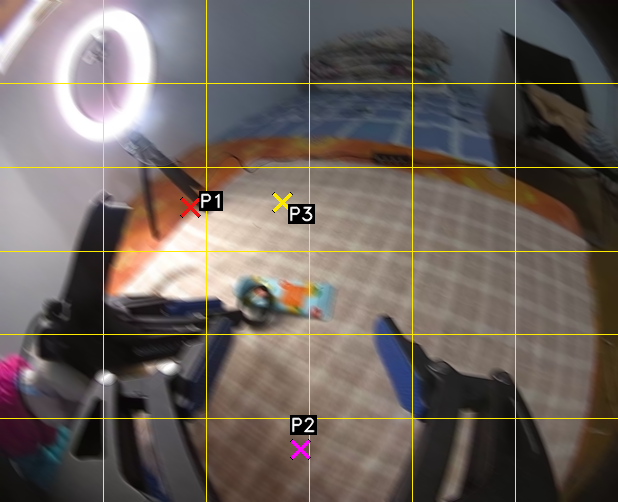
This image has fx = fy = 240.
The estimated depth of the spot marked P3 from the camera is 35.4 cm.
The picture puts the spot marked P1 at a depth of 44.6 cm.
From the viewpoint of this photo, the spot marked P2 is 14.5 cm away.
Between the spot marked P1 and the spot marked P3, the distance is 22.3 cm.
